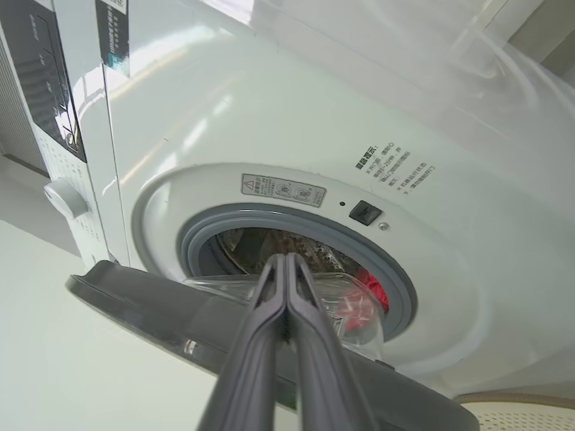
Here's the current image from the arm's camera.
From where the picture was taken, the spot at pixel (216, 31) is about 16.6 cm away.
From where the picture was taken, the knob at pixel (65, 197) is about 34.2 cm away.
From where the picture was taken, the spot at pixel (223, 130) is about 21.6 cm away.
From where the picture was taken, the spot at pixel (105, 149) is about 27.6 cm away.
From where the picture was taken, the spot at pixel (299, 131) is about 19.7 cm away.
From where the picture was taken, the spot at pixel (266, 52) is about 16.6 cm away.
